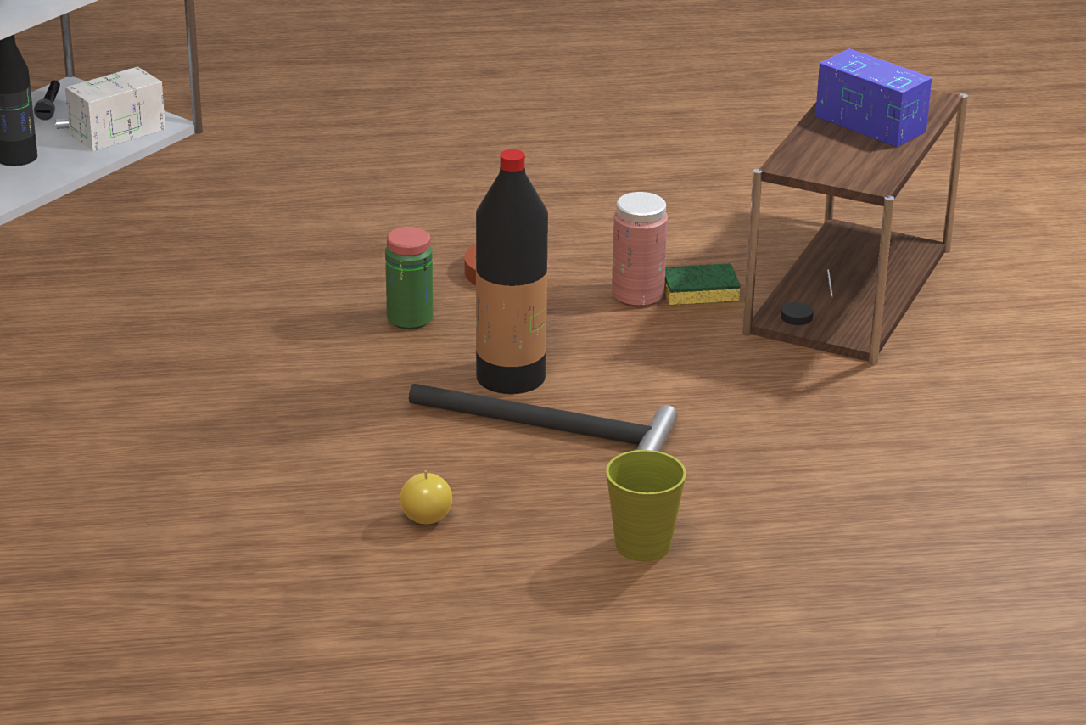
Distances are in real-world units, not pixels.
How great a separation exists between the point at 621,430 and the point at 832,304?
0.439 m

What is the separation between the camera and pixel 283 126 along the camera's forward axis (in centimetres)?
365.4

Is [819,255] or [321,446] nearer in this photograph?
[321,446]

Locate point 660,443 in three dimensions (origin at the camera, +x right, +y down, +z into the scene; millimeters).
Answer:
(141, 97, 2865)

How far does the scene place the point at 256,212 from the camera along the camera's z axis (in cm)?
340.7

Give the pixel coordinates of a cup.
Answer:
(645,502)

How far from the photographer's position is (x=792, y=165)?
9.927 ft

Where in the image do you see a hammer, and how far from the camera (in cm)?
(551, 417), 291.0 cm

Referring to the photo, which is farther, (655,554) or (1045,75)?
(1045,75)

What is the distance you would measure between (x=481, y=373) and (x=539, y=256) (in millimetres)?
184

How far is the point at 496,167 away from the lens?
3541mm

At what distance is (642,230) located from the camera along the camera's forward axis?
3124 millimetres

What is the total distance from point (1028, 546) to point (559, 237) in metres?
0.908

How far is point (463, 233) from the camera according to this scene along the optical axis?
11.025ft

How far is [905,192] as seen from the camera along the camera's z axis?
11.450ft

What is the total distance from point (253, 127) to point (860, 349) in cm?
108.0

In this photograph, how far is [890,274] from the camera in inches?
127.86

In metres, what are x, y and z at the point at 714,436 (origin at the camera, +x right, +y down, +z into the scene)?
(0.210, 0.091, 2.916)

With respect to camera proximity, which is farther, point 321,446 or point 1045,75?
point 1045,75
